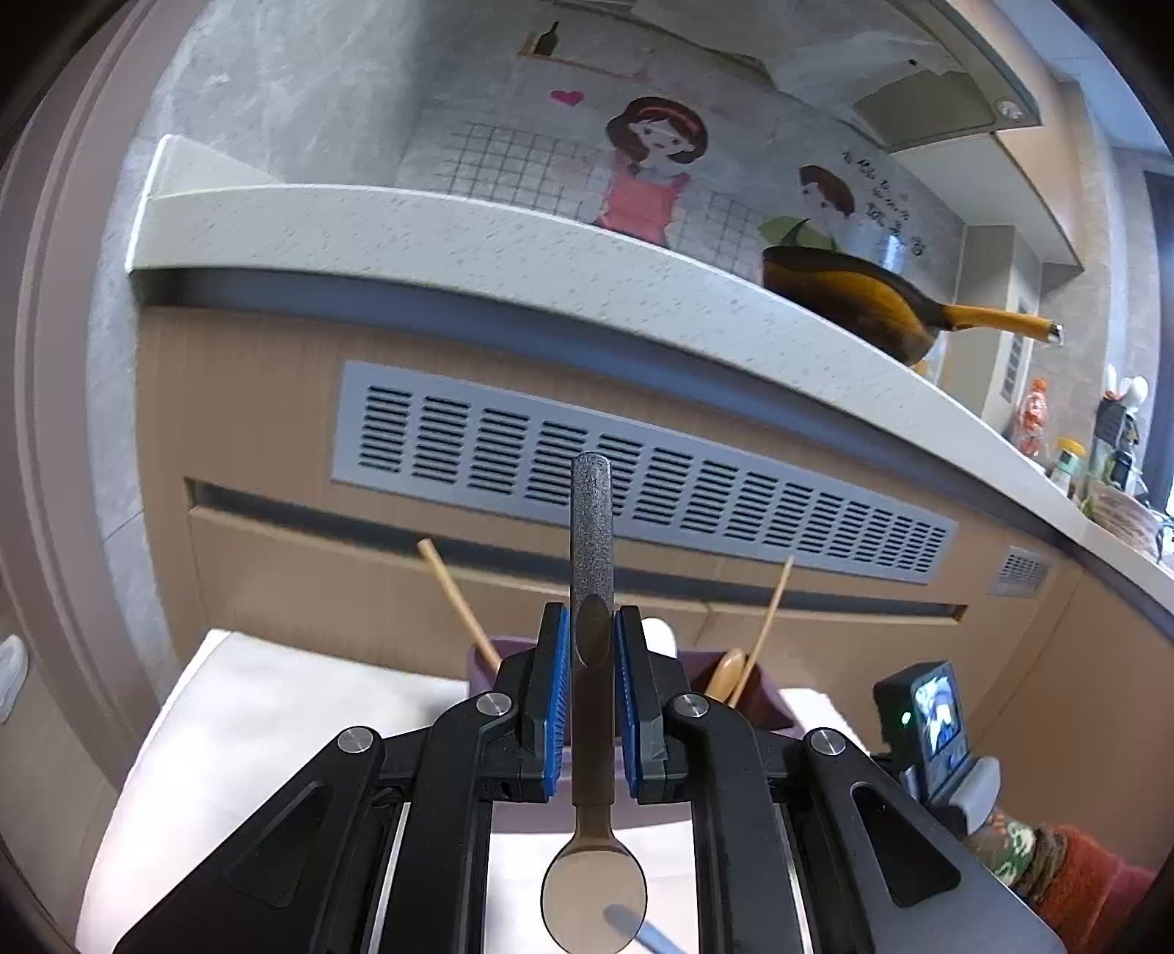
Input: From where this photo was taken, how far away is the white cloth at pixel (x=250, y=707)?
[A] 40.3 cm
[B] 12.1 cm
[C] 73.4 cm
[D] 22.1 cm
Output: D
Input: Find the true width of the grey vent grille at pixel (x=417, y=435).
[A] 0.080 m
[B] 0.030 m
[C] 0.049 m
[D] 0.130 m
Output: A
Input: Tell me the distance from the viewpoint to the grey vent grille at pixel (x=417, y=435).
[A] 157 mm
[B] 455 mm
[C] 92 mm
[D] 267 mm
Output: D
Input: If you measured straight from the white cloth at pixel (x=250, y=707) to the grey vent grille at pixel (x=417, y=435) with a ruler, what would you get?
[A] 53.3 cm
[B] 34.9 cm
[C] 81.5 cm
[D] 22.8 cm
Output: D
